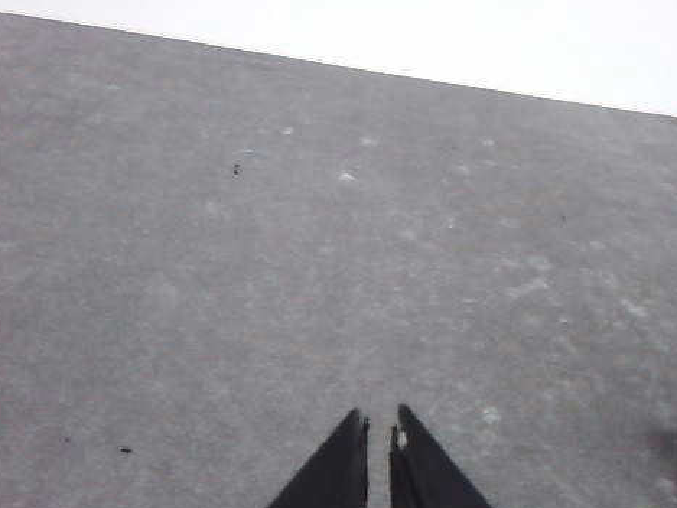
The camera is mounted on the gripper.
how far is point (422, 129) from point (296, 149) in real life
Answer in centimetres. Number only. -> 13.8
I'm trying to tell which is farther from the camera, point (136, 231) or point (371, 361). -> point (136, 231)
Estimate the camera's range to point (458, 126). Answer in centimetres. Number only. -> 61.6
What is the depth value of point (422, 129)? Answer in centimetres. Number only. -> 59.4
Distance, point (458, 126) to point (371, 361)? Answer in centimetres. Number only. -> 36.0
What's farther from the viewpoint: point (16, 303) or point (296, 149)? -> point (296, 149)
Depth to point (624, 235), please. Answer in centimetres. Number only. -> 46.7
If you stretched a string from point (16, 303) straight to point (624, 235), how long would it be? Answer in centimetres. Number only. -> 38.9
